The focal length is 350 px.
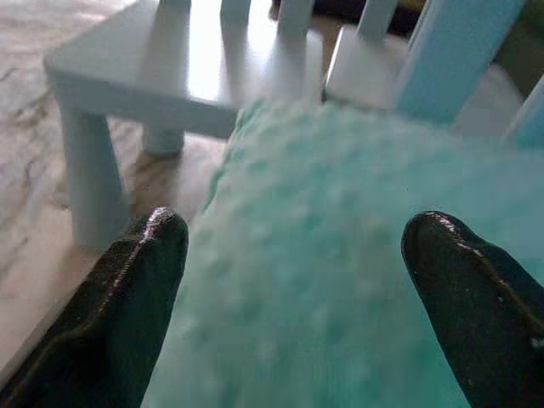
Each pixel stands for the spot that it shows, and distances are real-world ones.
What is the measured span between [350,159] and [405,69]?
0.12 m

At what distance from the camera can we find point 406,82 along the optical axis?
238 mm

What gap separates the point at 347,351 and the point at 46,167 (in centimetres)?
71.8

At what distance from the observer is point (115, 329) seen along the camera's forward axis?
0.199 feet

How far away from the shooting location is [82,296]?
0.06m

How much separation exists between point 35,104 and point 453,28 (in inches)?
33.84

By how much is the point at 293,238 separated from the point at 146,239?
2.36 inches

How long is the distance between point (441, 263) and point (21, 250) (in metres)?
0.60

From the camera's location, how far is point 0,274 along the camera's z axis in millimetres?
481

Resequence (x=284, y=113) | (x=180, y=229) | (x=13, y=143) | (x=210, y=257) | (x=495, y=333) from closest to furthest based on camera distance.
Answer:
1. (x=495, y=333)
2. (x=180, y=229)
3. (x=210, y=257)
4. (x=284, y=113)
5. (x=13, y=143)

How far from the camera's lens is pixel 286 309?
0.363ft

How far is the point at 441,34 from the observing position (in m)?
0.22

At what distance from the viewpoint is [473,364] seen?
2.87 inches

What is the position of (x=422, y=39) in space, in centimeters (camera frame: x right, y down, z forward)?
(9.5, -10.7, 22.4)

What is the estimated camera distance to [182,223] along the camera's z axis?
4.04 inches

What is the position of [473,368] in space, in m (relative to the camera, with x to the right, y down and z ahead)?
(0.042, 0.035, 0.073)

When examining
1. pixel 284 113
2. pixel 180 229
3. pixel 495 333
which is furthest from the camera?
pixel 284 113

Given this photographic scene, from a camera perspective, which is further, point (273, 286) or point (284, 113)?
point (284, 113)

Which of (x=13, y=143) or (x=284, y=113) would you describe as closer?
(x=284, y=113)

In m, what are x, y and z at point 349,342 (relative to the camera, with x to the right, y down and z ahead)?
(0.022, 0.041, 0.102)

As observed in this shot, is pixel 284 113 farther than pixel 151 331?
Yes

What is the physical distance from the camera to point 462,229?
8.4 centimetres

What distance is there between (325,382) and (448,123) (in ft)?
0.70
